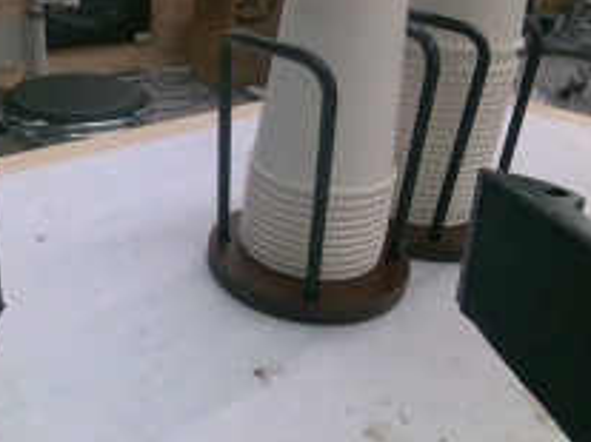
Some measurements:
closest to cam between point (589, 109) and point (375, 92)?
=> point (375, 92)
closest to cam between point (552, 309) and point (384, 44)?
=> point (552, 309)
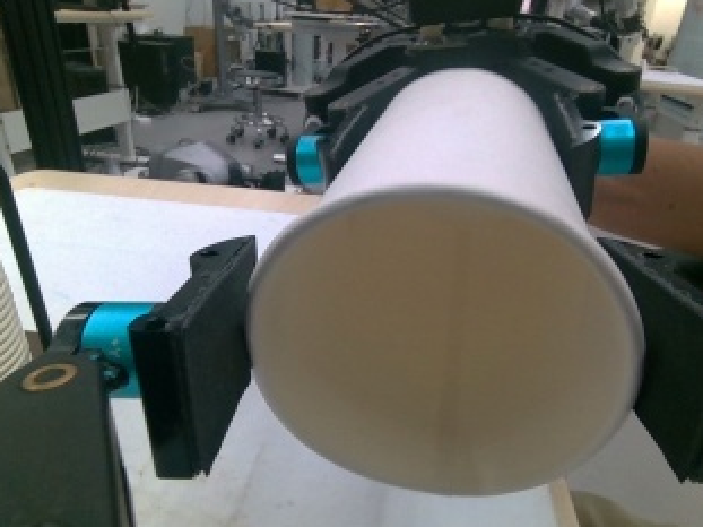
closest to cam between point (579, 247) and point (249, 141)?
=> point (579, 247)
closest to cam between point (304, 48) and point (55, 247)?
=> point (55, 247)
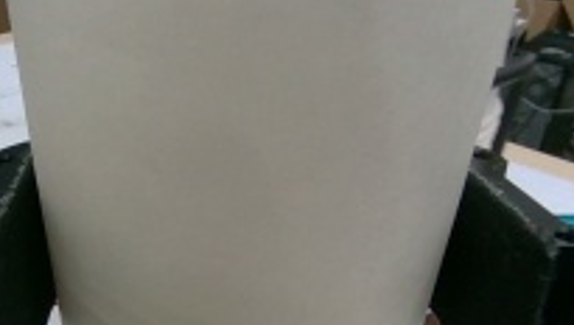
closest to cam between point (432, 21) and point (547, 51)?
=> point (432, 21)
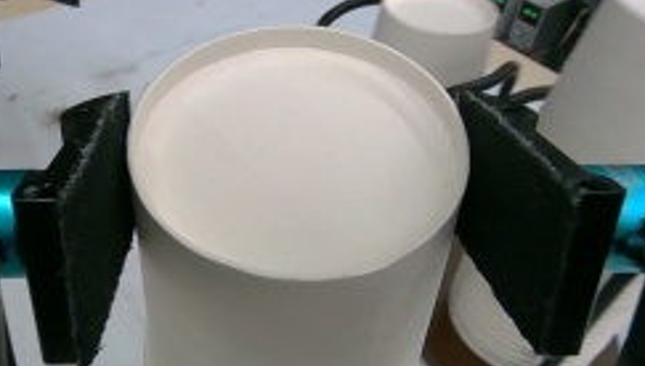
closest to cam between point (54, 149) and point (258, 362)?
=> point (258, 362)
